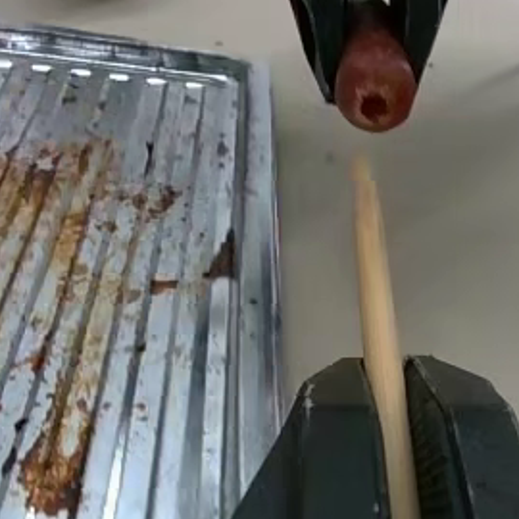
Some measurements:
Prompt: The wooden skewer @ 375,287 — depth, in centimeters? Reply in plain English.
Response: In this image, the depth of the wooden skewer @ 375,287 is roughly 12.9 centimeters.

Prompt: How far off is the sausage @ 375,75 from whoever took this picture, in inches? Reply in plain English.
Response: The distance between the lens and the sausage @ 375,75 is 6.0 inches.

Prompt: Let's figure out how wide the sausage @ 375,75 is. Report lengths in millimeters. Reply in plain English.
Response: The real-world width of the sausage @ 375,75 is close to 16 millimeters.

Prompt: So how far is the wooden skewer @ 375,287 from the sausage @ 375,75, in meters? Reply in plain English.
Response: Between the wooden skewer @ 375,287 and the sausage @ 375,75, the distance is 0.050 meters.

